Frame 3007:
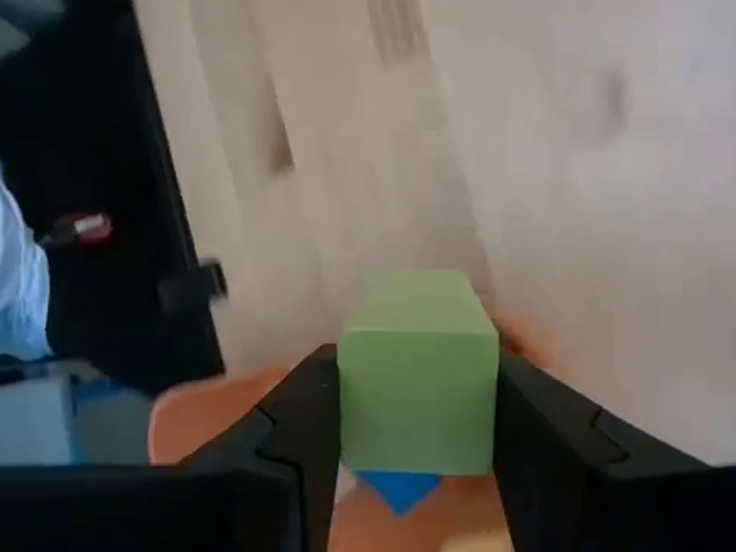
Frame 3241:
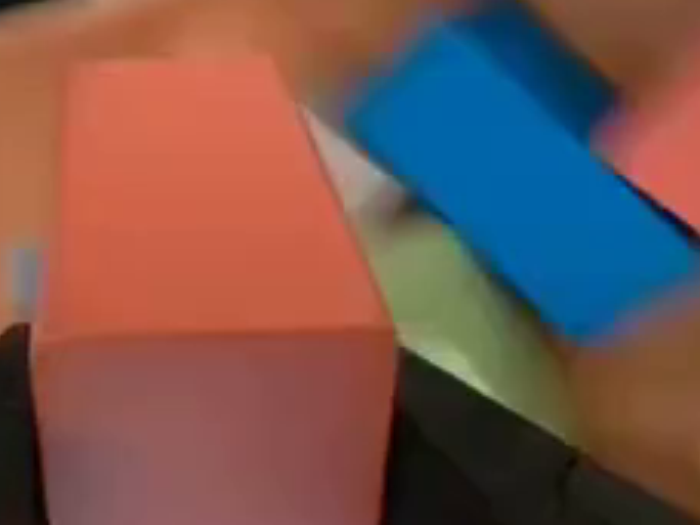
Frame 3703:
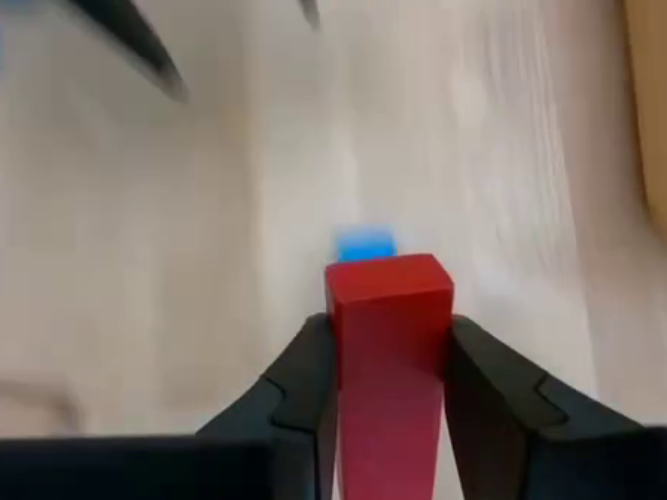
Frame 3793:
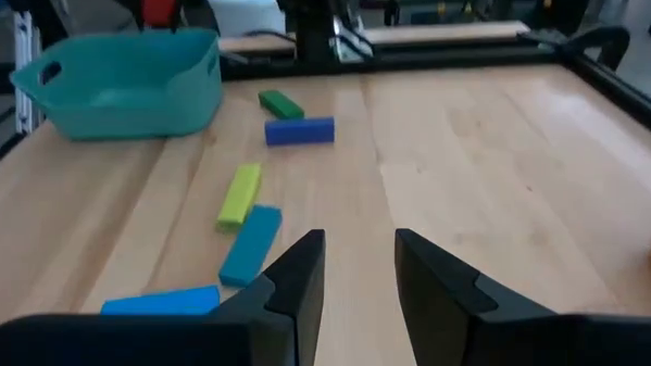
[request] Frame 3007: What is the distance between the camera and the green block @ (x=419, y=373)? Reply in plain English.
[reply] Its depth is about 3.6 inches.
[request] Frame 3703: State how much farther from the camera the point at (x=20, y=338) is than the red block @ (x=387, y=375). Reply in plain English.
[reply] I'd say 4.8 inches.
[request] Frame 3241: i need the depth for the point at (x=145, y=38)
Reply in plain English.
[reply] 7.9 inches from the camera.
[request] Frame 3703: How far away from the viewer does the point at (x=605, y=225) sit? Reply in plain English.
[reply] The camera is 8.3 inches from the point at (x=605, y=225).
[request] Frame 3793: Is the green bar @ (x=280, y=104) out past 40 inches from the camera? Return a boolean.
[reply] False
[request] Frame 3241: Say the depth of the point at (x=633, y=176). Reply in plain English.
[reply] Estimated at 7.0 inches.
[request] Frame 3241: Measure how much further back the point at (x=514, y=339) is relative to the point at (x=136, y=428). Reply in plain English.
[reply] The gap is 5.4 inches.
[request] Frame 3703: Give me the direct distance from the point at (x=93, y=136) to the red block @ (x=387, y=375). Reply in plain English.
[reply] Approximately 7.9 inches.
